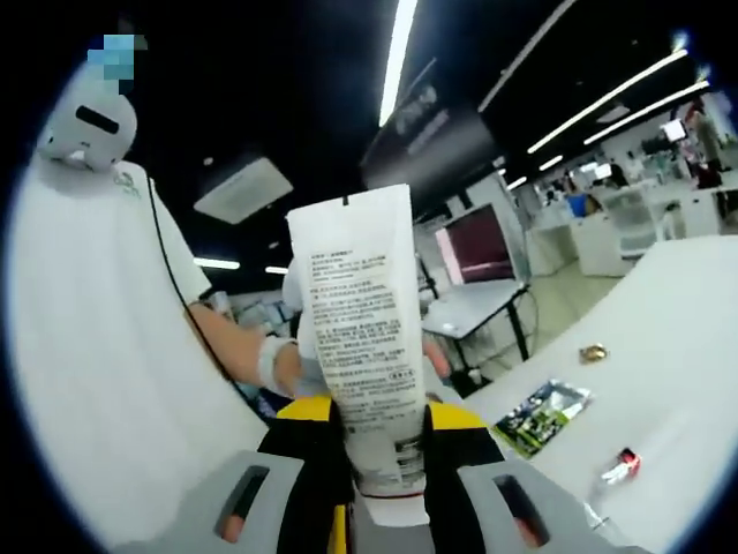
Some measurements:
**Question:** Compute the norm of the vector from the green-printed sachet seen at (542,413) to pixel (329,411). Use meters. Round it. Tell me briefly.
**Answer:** Looks like 0.4 metres.

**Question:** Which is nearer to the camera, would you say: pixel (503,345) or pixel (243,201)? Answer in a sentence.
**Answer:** That would be pixel (503,345).

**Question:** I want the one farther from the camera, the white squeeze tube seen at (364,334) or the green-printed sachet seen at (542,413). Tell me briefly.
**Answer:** Probably the green-printed sachet.

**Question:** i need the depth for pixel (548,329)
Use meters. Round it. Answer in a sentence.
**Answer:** I'd estimate 1.8 metres.

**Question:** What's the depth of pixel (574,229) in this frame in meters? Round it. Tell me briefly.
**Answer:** Around 2.1 metres.

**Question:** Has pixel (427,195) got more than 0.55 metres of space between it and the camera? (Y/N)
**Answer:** Y

